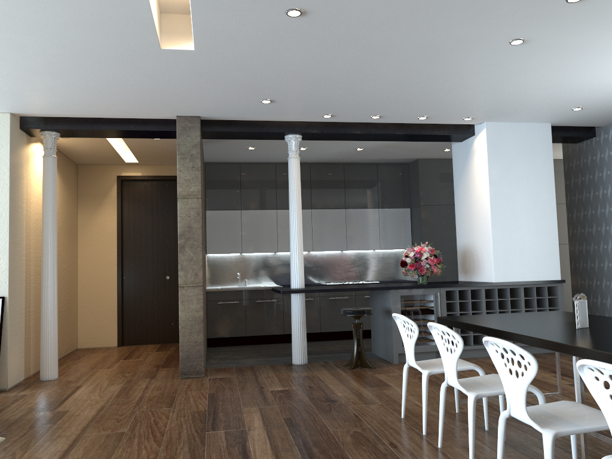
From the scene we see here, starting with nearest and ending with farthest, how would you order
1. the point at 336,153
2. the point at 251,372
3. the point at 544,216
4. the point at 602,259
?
the point at 251,372 → the point at 544,216 → the point at 602,259 → the point at 336,153

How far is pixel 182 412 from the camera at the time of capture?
4511 mm

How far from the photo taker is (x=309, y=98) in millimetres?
5670

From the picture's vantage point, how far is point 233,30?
3.99 meters

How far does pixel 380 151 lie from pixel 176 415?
17.6 feet

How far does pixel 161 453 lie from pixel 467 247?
515cm

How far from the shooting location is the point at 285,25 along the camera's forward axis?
3944 millimetres

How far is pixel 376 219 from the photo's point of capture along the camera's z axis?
30.4 ft

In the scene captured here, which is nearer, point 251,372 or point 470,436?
point 470,436

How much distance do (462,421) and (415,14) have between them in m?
3.04

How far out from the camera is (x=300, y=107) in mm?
5960

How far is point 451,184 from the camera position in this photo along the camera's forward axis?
9.11m

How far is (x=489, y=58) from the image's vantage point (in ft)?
15.4

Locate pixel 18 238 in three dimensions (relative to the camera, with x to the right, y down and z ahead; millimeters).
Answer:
(-3262, 105, 6020)

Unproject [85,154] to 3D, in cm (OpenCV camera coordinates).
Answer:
(-333, -113, 799)

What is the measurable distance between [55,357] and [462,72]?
17.8 ft

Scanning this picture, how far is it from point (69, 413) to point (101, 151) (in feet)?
14.3

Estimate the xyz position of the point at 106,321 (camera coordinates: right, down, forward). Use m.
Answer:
(-3.24, 1.49, 8.60)

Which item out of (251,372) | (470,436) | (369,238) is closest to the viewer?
(470,436)

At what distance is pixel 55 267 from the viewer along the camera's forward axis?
622cm

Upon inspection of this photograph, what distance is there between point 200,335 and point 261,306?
8.03 ft

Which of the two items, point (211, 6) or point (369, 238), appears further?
point (369, 238)

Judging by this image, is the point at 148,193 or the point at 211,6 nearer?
the point at 211,6
